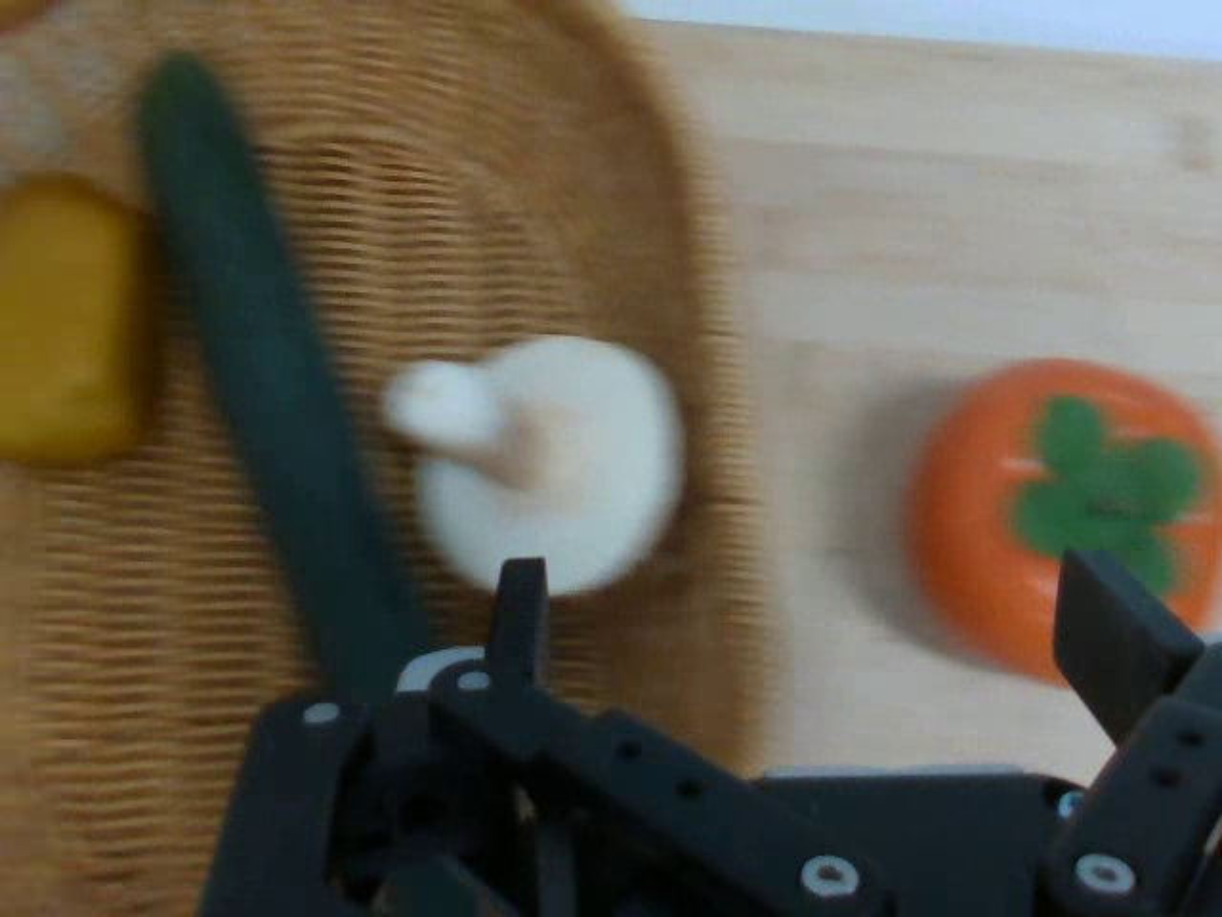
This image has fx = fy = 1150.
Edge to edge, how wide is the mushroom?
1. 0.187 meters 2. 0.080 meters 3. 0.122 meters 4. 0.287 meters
2
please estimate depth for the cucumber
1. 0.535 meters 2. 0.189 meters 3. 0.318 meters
3
